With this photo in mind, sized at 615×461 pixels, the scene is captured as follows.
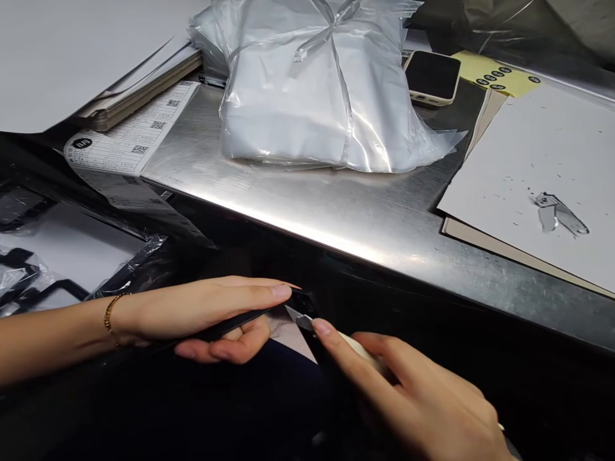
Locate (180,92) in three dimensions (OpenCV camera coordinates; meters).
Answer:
(-0.154, -0.233, 0.214)

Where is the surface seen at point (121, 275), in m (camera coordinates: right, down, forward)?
(-0.248, 0.084, 0.219)

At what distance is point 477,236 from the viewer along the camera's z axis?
0.797 ft

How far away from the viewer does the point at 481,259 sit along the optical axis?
9.34 inches

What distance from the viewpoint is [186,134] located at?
0.645 feet

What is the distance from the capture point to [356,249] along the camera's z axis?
0.202 meters

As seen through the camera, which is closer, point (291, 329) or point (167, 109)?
point (167, 109)

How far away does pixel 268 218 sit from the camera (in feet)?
0.610

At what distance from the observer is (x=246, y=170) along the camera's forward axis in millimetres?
202

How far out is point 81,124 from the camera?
6.07 inches

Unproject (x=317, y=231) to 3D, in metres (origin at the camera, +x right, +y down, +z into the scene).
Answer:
(0.008, 0.001, 0.196)

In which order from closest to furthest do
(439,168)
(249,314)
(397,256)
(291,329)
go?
(249,314) → (397,256) → (439,168) → (291,329)

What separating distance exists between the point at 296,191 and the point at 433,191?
14.4 cm

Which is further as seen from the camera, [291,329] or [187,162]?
[291,329]

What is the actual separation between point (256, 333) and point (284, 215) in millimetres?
125

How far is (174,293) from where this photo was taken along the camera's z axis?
102 mm

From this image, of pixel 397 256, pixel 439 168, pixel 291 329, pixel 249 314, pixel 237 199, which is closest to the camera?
pixel 249 314

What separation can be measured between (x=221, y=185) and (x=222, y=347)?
0.558 feet

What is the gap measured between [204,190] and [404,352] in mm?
211

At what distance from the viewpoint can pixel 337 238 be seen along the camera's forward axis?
200 mm

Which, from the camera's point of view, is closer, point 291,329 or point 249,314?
point 249,314

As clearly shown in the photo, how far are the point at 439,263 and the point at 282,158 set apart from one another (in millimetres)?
191

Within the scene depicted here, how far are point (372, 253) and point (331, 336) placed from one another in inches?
3.86
